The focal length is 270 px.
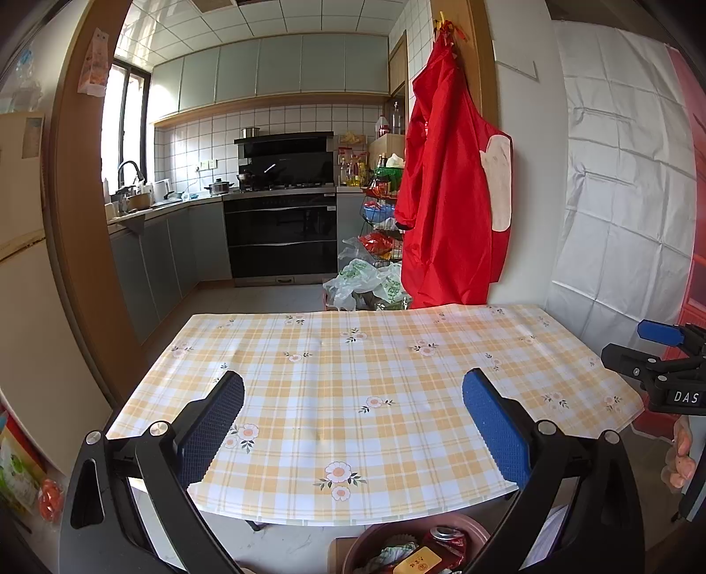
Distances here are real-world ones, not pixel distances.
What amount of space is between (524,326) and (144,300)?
6.147 feet

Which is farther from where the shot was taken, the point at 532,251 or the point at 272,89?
the point at 272,89

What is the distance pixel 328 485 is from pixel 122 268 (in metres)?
1.461

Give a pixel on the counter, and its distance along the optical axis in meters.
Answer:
[397, 366], 0.585 meters

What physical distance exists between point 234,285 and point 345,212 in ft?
3.661

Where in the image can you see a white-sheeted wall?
(626, 176)

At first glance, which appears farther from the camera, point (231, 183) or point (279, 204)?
point (231, 183)

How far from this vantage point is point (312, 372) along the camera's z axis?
0.567m

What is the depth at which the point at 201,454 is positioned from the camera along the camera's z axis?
0.231 ft

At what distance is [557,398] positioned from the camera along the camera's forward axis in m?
0.439

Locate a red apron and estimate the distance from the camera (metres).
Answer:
[449,198], 0.692 metres

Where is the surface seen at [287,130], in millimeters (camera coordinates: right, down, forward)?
(-612, -1548, 2206)

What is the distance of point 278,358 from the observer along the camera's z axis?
1.997 feet

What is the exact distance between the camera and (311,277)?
7.399 ft

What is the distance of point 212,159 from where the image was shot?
221.3 cm

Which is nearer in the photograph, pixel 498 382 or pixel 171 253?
pixel 498 382

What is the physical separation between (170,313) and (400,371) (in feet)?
6.019

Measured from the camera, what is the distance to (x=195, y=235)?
1955 mm

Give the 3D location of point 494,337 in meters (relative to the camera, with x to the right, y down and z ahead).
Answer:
(0.399, 0.122, 0.675)

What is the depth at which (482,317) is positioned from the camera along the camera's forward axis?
776 millimetres
